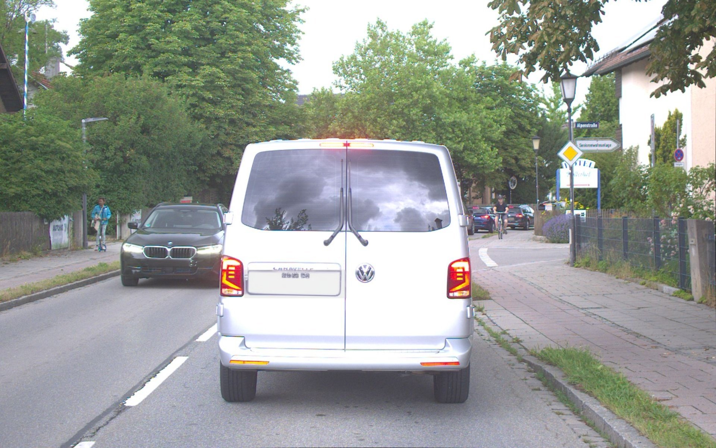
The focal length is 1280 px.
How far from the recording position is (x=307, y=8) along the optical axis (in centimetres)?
6265

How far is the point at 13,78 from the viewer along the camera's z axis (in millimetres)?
54752

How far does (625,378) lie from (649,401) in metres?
1.02

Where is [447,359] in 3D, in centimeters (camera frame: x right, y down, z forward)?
(63, 95, 871)

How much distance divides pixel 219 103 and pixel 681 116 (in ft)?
66.3

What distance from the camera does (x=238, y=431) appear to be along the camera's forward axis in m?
8.48

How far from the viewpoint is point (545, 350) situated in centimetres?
1312

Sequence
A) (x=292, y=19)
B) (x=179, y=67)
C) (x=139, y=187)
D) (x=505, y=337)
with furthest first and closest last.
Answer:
(x=292, y=19) → (x=179, y=67) → (x=139, y=187) → (x=505, y=337)

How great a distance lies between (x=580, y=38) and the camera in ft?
41.6

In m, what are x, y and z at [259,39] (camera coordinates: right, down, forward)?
(-4.36, -8.10, 57.90)

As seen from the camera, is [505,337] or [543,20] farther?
[505,337]

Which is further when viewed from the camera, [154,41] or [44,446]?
[154,41]

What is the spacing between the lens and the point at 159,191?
156ft

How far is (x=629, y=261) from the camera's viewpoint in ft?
77.3

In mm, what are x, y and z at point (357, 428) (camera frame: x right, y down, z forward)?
(14, 1404, 8638)

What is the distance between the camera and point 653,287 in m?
20.7

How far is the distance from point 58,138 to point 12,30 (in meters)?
25.7

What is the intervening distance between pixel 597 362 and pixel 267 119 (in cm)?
4769

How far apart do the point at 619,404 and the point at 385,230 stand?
1.99 m

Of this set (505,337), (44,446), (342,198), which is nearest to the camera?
(44,446)

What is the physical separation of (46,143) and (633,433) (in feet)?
86.3

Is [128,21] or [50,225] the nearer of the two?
[50,225]

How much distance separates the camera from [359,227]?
8.76 meters
